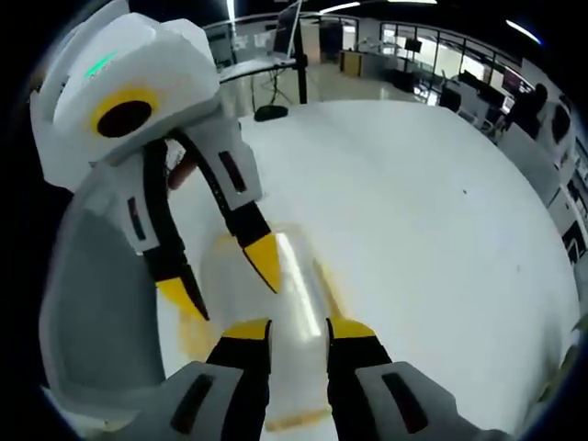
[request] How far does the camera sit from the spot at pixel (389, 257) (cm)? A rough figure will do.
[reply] 24 cm.
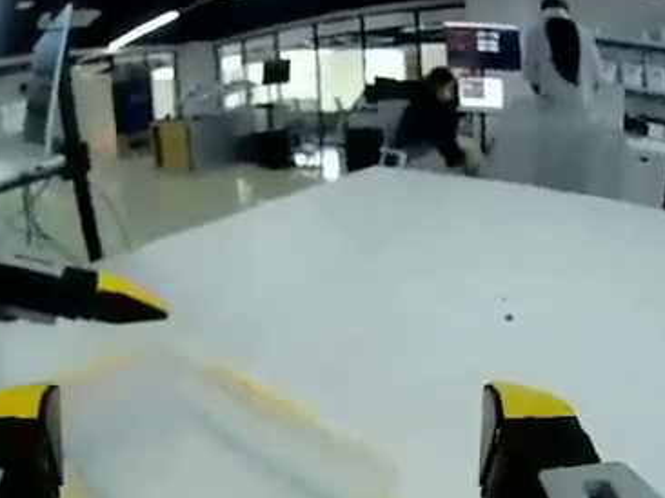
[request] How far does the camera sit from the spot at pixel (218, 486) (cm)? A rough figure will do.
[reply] 20 cm.
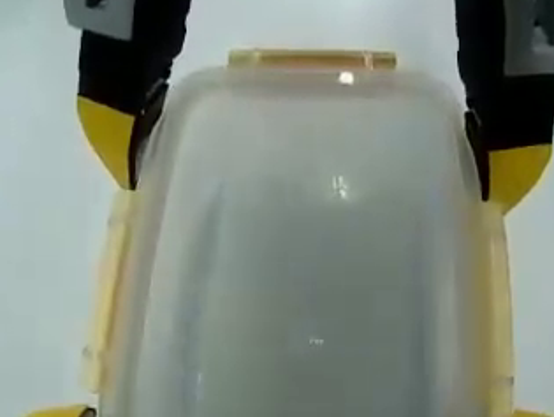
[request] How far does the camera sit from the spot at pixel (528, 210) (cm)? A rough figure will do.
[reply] 16 cm.
